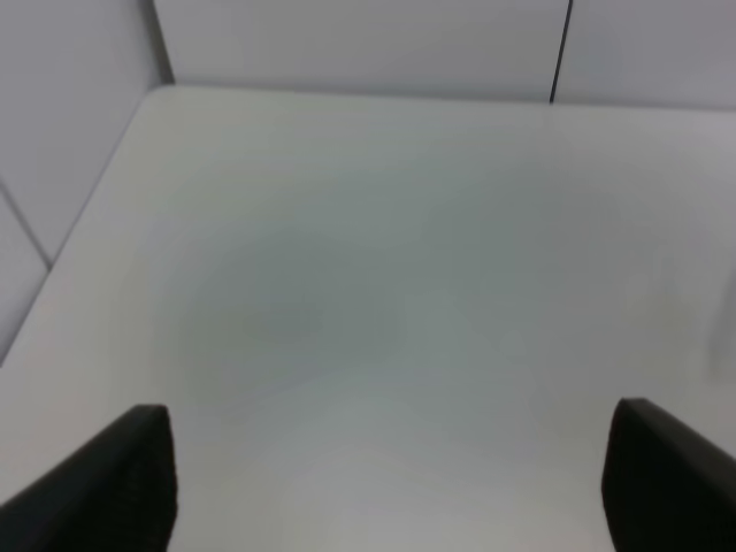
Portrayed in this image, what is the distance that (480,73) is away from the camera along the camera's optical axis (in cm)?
72.3

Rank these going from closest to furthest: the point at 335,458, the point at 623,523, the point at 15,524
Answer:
the point at 15,524 → the point at 623,523 → the point at 335,458

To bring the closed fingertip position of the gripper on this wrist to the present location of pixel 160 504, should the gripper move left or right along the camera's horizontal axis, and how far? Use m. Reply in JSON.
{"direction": "left", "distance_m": 0.038}

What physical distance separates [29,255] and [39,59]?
0.507ft

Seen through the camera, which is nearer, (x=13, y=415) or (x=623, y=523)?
(x=623, y=523)

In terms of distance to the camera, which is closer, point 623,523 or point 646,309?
point 623,523

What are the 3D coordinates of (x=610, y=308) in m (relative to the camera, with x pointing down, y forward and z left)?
(0.022, 0.540, -0.181)

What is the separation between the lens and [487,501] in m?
0.45

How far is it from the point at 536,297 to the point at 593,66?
28.4 centimetres

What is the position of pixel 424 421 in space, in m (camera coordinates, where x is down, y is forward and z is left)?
(0.098, 0.486, -0.035)

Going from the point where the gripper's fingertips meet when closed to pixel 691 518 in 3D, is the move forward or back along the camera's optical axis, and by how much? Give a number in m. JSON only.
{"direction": "back", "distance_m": 0.028}

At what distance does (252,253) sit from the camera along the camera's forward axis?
590mm

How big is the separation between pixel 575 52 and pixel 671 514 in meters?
0.66

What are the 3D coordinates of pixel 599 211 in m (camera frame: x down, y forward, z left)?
(-0.061, 0.613, -0.197)

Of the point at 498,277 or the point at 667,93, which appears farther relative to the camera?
the point at 667,93

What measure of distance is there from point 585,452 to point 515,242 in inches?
7.55

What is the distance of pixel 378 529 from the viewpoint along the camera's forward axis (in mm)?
440

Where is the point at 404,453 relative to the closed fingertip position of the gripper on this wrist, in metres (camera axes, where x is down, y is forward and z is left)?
(0.087, 0.348, -0.017)

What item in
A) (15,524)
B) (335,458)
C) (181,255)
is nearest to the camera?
(15,524)

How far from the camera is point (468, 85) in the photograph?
736mm

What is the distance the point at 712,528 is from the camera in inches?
3.54

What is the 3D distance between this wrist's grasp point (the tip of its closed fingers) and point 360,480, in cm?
35.3

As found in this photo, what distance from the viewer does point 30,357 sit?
0.53 metres

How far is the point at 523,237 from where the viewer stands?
593 mm

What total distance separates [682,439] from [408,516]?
1.195 feet

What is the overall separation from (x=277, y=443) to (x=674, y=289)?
0.33 m

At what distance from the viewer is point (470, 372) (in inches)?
20.02
